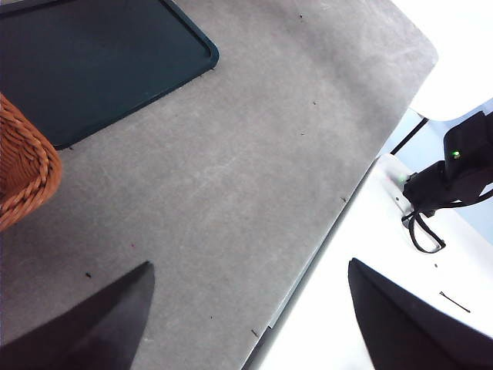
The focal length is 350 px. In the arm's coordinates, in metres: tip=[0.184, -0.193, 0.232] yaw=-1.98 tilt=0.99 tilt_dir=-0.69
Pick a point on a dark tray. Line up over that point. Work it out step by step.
Dark tray: pixel (85, 62)
Where the gripper would land: (153, 353)
Gap right in the picture ≈ -0.118 m
Gap up in the picture ≈ 0.277 m
Picture right, in the arm's axes = (cos(yaw), sin(yaw)) = (cos(-1.98), sin(-1.98)) = (-0.398, -0.917)
Picture up, in the arm's axes = (-sin(yaw), cos(yaw)) = (0.917, -0.398)
Move = gap right · picture right + gap up · picture up = -0.118 · (-0.398, -0.917) + 0.277 · (0.917, -0.398) = (0.301, -0.002) m
Target = tip + move = (0.184, -0.193) + (0.301, -0.002) = (0.485, -0.195) m
Length of the move = √(0.301² + (-0.002)²) = 0.301 m
Lined up before the move (within 0.02 m)? 0.301 ≥ 0.02, so no
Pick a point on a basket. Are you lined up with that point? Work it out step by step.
Basket: pixel (29, 161)
Where the gripper would land: (153, 353)
Gap right in the picture ≈ -0.119 m
Gap up in the picture ≈ 0.117 m
Picture right, in the arm's axes = (cos(yaw), sin(yaw)) = (cos(-1.98), sin(-1.98)) = (-0.398, -0.917)
Picture up, in the arm's axes = (-sin(yaw), cos(yaw)) = (0.917, -0.398)
Move = gap right · picture right + gap up · picture up = -0.119 · (-0.398, -0.917) + 0.117 · (0.917, -0.398) = (0.155, 0.063) m
Target = tip + move = (0.184, -0.193) + (0.155, 0.063) = (0.339, -0.130) m
Length of the move = √(0.155² + 0.063²) = 0.167 m
Lined up (within 0.02 m)? 0.167 ≥ 0.02, so no
